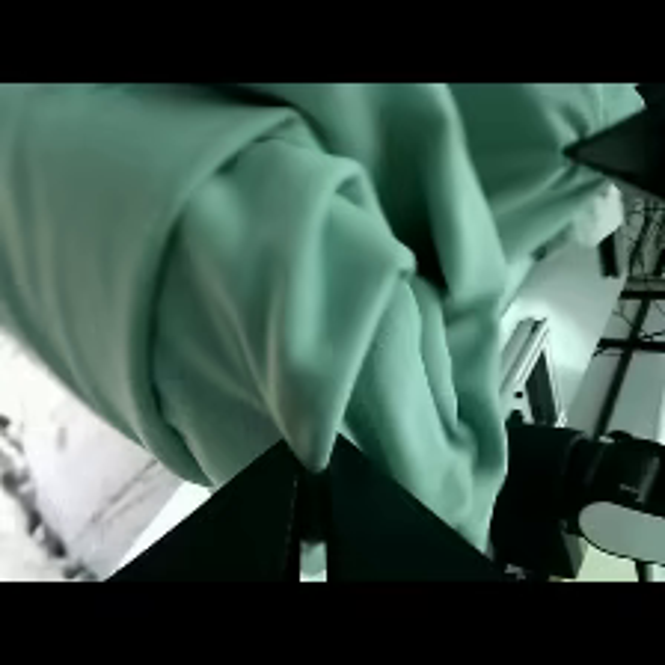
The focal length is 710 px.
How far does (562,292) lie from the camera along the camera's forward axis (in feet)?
2.485

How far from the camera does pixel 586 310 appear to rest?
0.826 metres

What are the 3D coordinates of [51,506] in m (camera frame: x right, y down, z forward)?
(-0.103, 0.065, 0.283)

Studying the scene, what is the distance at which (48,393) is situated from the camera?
0.275 m

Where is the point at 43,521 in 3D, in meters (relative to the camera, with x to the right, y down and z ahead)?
(-0.105, 0.070, 0.281)

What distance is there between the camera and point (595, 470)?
57.2 centimetres

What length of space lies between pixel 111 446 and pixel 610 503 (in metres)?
0.412

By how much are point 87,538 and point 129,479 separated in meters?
0.030

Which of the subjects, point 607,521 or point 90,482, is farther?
point 607,521

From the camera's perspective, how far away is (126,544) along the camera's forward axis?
0.317m

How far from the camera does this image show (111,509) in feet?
1.007

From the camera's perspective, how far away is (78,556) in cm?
29.8

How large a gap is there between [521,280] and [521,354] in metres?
0.074

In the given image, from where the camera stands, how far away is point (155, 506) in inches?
12.84

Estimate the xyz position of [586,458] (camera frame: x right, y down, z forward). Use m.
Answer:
(0.227, 0.095, 0.585)

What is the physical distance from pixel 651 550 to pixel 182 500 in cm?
37.5

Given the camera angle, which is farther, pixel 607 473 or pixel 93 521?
pixel 607 473

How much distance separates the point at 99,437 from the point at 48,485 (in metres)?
0.028

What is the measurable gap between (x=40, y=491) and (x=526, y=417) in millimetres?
517

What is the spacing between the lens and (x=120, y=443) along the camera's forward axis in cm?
30.6

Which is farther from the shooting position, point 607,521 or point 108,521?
point 607,521
